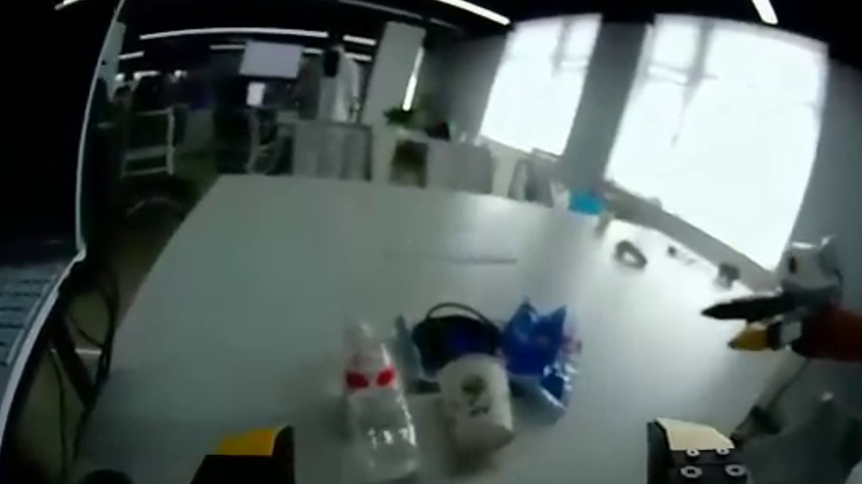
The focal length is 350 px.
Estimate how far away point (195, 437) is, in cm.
22.1
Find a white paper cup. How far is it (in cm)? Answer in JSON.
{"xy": [472, 382], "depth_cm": 31.4}
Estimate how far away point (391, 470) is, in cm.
26.4
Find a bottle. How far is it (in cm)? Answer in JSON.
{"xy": [383, 431], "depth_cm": 26.9}
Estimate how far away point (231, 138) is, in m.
2.100
